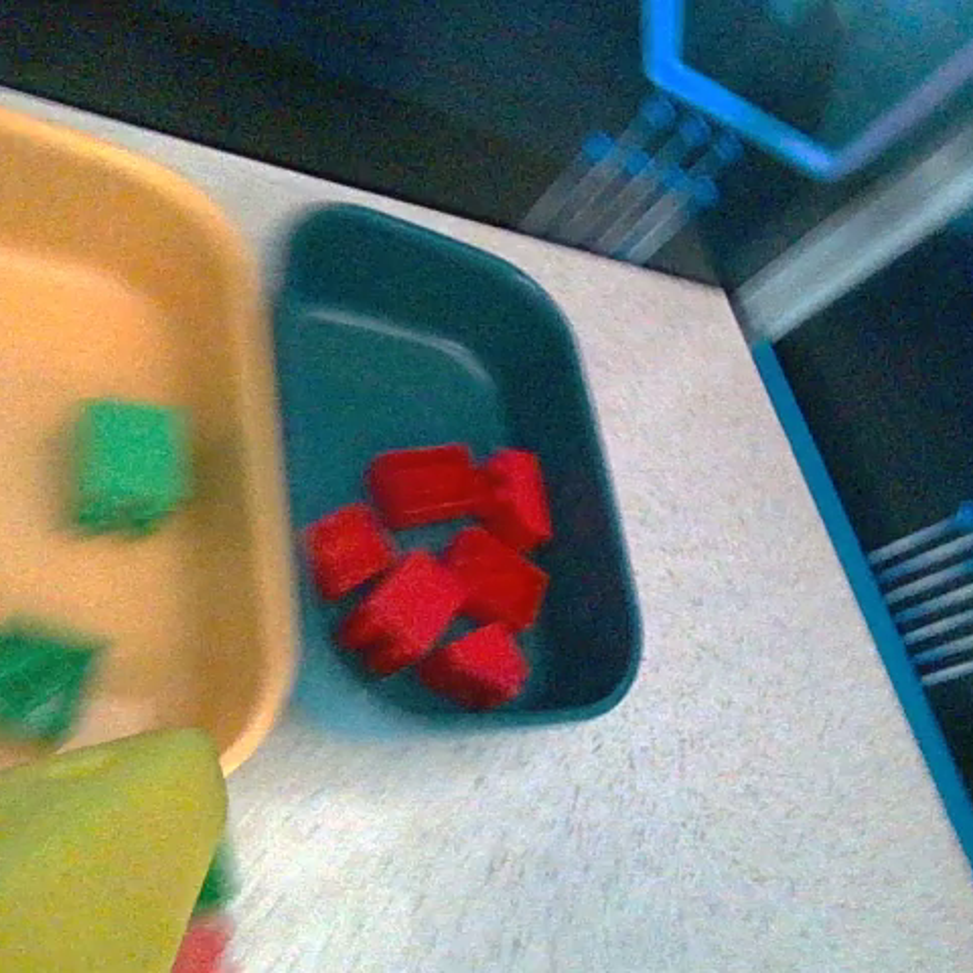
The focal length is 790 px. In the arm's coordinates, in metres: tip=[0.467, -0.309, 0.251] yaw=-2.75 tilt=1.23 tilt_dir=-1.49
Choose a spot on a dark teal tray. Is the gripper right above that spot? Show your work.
Dark teal tray: at (416, 339)
Where the gripper would land: (108, 950)
Error right in the image ≈ 0.050 m
Error up in the image ≈ 0.300 m
Image right, in the arm's axes = (cos(yaw), sin(yaw)) = (cos(-2.75), sin(-2.75)) = (-0.924, -0.382)
Image up, in the arm's axes = (-sin(yaw), cos(yaw)) = (0.382, -0.924)
Move = error right * image right + error up * image up = 0.050 * (-0.924, -0.382) + 0.300 * (0.382, -0.924) = (0.068, -0.296) m
Goal = tip + move = (0.467, -0.309) + (0.068, -0.296) = (0.535, -0.605) m
Distance to move = sqrt(0.068^2 + (-0.296)^2) = 0.304 m
Lined up (within 0.02 m)? 0.304 >= 0.02, so no
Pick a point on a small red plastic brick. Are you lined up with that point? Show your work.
Small red plastic brick: at (479, 669)
Where the gripper would land: (108, 950)
Error right in the image ≈ 0.100 m
Error up in the image ≈ 0.110 m
Image right, in the arm's axes = (cos(yaw), sin(yaw)) = (cos(-2.75), sin(-2.75)) = (-0.924, -0.382)
Image up, in the arm's axes = (-sin(yaw), cos(yaw)) = (0.382, -0.924)
Move = error right * image right + error up * image up = 0.100 * (-0.924, -0.382) + 0.110 * (0.382, -0.924) = (-0.050, -0.140) m
Goal = tip + move = (0.467, -0.309) + (-0.050, -0.140) = (0.417, -0.449) m
Distance to move = sqrt((-0.050)^2 + (-0.140)^2) = 0.149 m
Lined up (within 0.02 m)? 0.149 >= 0.02, so no
